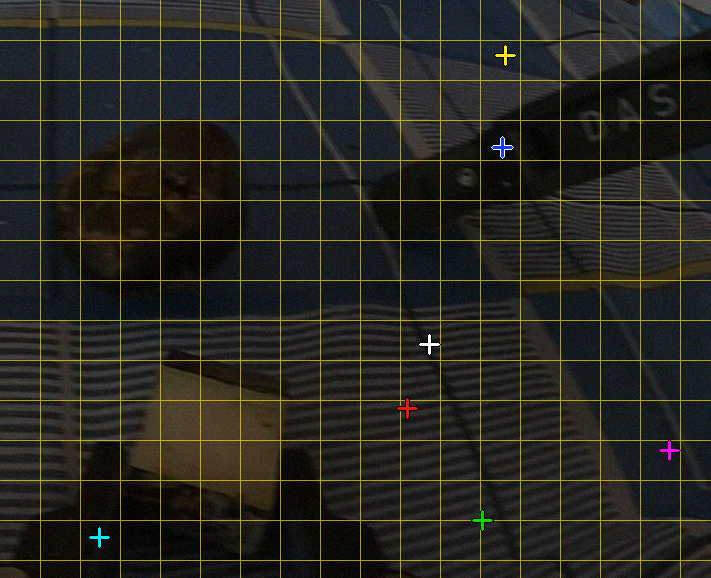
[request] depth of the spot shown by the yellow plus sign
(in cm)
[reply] 34.6 cm
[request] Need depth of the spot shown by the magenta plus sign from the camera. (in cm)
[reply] 17.2 cm
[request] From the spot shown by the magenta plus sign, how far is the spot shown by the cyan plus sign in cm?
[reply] 16.3 cm
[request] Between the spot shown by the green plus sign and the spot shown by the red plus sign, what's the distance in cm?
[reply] 3.3 cm
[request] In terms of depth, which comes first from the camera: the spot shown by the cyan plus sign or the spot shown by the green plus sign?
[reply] the spot shown by the cyan plus sign
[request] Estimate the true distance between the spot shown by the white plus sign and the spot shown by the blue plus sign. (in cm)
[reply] 6.3 cm
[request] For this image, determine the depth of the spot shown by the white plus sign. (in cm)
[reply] 16.9 cm
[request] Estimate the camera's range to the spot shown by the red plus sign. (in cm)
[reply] 15.2 cm
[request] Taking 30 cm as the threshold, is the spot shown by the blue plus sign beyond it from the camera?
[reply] no
